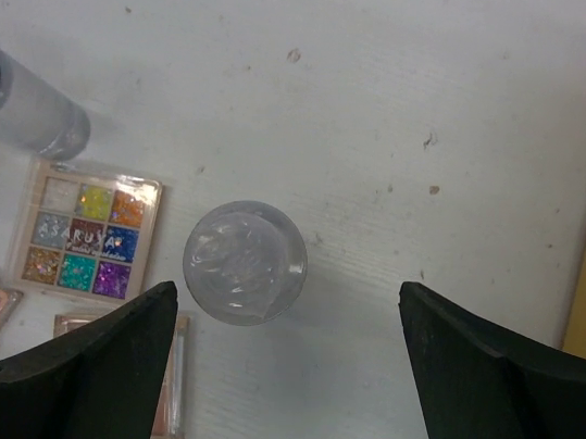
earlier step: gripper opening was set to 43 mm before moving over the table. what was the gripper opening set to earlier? the gripper opening was set to 43 mm.
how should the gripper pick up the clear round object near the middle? close the fingers gently around its sides and lift it straight up so it doesn't tip or slip.
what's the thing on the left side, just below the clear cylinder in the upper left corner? a palette of colorful glittery squares
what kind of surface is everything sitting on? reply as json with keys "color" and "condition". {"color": "light grey or white", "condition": "marked with small dark specks and chips"}
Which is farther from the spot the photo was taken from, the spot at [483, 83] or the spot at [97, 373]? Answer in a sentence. The spot at [483, 83] is deeper.
